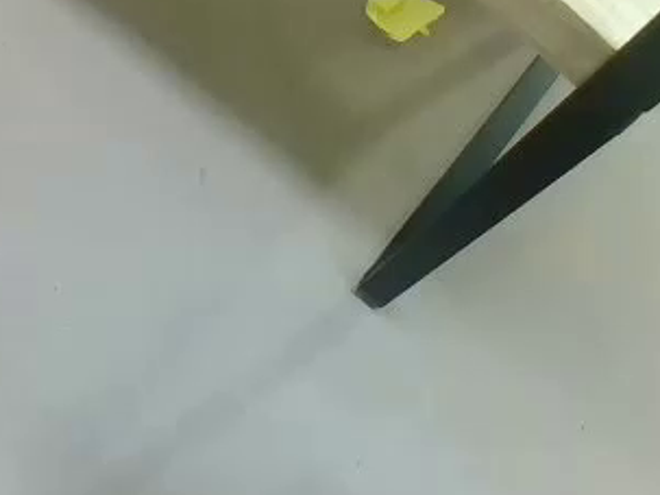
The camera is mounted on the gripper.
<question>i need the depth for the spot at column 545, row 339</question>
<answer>286 mm.</answer>
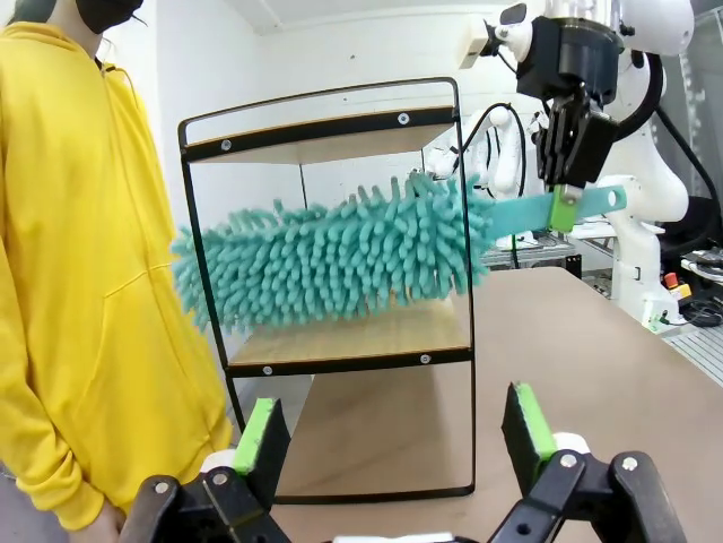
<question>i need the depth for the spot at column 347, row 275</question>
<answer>321 mm.</answer>
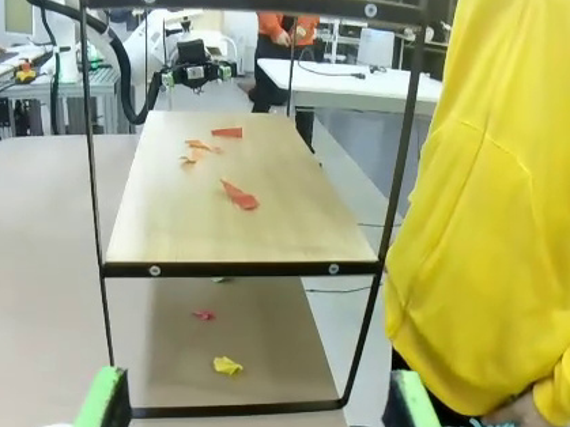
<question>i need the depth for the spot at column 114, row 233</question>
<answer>355 mm.</answer>
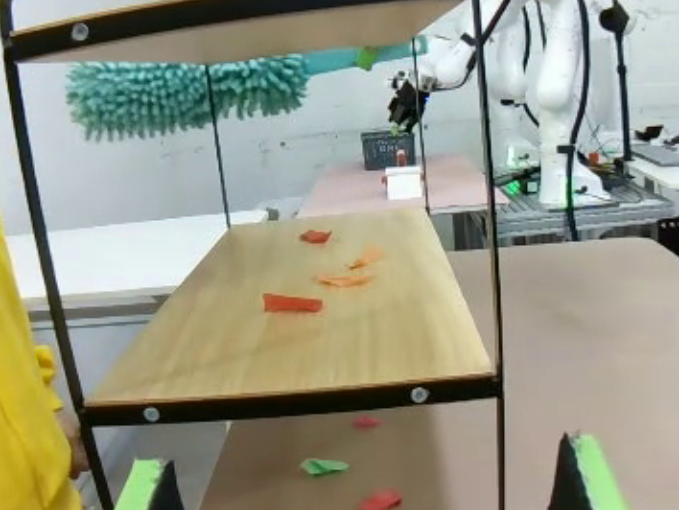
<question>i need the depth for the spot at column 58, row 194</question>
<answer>2264 mm.</answer>
